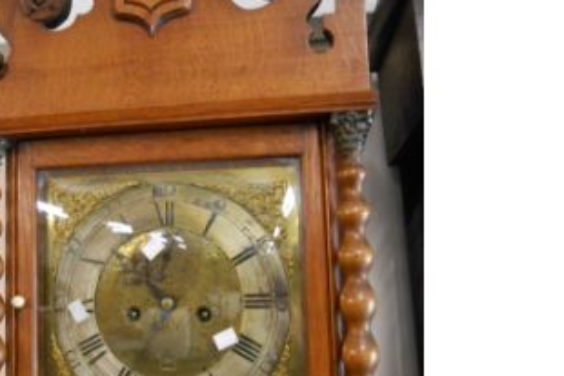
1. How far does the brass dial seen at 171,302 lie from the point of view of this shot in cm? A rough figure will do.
99 centimeters.
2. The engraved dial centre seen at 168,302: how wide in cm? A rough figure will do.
17 centimeters.
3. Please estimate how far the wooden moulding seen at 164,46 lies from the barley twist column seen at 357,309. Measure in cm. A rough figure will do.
36 centimeters.
